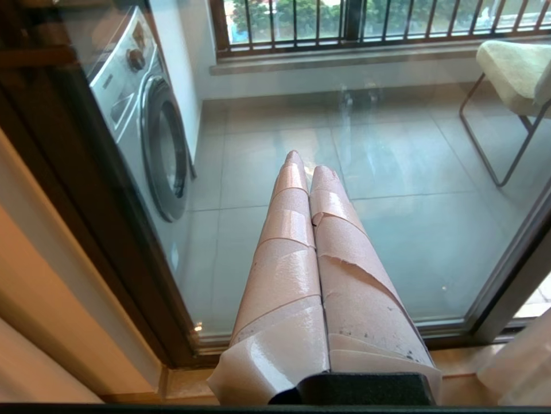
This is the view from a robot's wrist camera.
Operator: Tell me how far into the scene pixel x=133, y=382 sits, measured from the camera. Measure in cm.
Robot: approximately 77.0 centimeters
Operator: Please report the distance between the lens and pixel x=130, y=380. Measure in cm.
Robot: approximately 75.9 centimeters
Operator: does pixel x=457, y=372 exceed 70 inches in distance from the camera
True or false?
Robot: false
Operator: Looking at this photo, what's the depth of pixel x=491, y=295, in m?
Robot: approximately 0.853 meters
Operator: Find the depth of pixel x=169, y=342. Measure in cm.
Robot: approximately 85.0 centimeters
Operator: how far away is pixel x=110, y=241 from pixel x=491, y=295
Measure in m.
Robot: approximately 0.819 meters
